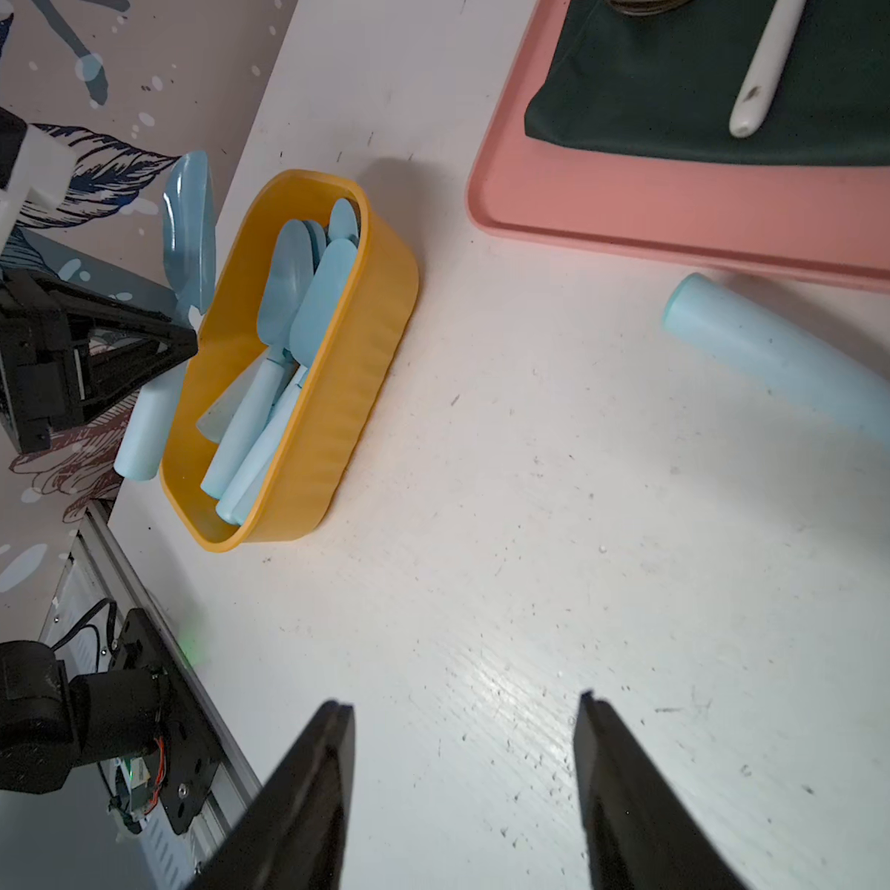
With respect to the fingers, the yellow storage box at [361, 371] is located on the left.
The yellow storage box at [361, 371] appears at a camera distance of three hundred twenty-seven millimetres.
